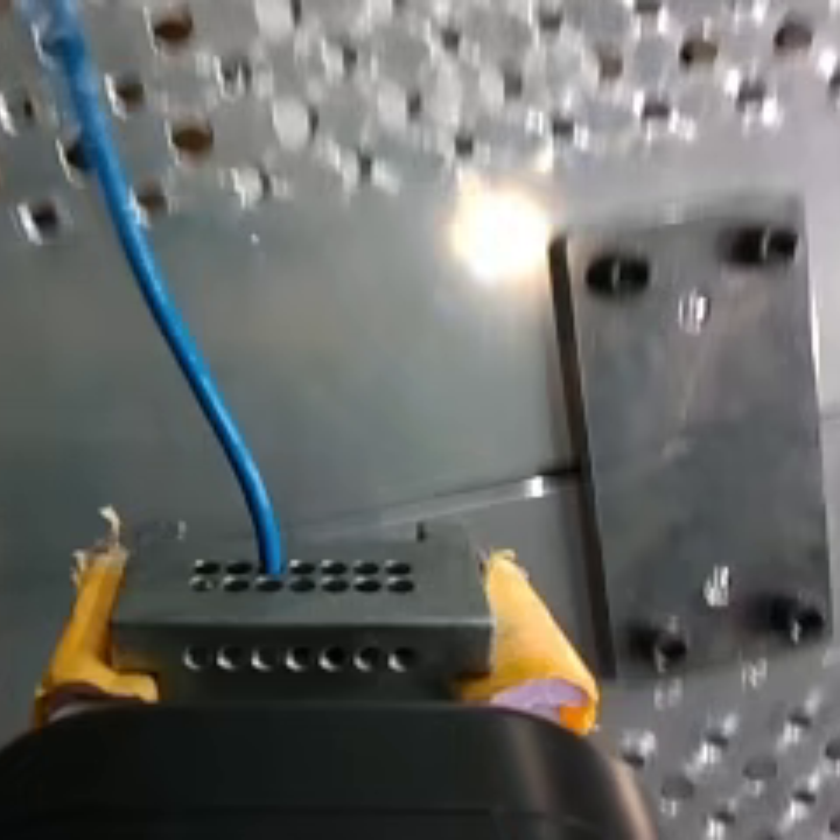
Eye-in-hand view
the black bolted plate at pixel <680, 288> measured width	5 cm
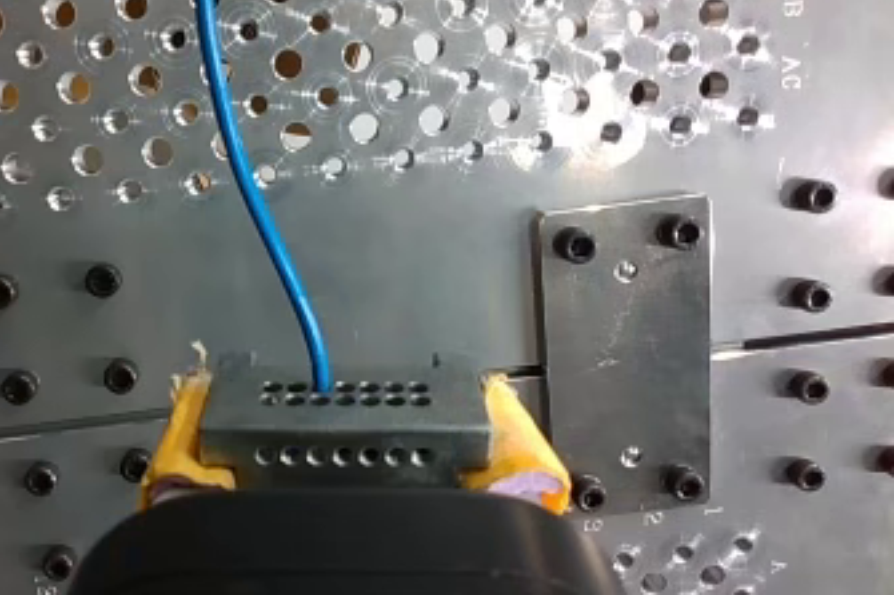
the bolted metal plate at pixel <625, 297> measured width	5 cm
